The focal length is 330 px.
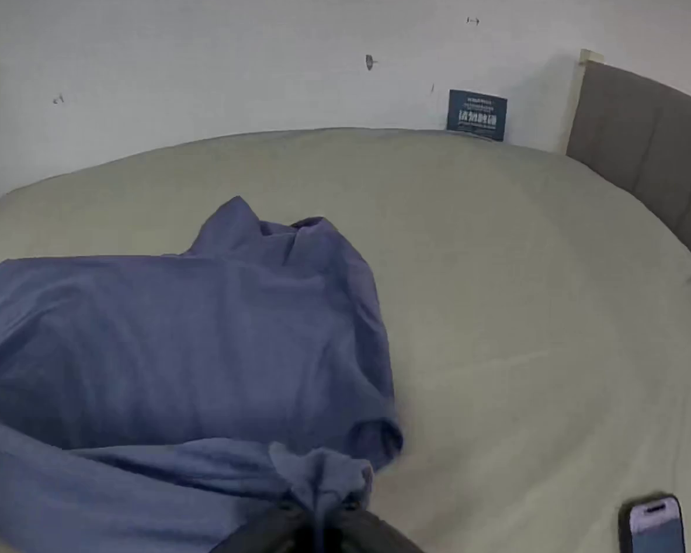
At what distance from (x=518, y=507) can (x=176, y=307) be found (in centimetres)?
31.2

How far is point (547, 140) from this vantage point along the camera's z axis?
34.92 inches

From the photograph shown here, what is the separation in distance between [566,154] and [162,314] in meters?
1.06

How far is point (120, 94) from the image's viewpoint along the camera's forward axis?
30.40 inches

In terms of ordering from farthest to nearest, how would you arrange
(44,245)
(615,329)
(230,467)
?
(44,245) → (615,329) → (230,467)

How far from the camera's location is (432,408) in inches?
8.73

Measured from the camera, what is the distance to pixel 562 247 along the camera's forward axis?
0.39 meters

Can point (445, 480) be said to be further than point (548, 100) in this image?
No

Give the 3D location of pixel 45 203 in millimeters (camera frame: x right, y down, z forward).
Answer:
(-770, -240, 630)

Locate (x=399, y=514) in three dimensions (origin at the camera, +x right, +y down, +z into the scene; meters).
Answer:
(0.036, 0.142, 0.164)

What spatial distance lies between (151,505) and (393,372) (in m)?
0.20

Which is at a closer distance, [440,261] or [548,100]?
[440,261]

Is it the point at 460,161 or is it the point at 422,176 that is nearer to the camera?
the point at 422,176

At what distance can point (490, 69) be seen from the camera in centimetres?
78.5

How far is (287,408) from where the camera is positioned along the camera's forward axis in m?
0.20

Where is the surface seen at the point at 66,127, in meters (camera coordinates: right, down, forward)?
(-0.901, -0.560, 0.794)

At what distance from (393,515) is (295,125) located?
941mm

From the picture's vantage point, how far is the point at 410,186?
0.52 m

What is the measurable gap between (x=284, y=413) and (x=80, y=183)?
91.3 cm

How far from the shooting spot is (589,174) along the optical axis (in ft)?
2.10

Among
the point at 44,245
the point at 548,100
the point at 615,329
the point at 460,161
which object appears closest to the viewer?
the point at 615,329

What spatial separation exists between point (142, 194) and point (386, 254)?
484 millimetres

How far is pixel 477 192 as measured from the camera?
0.51 m
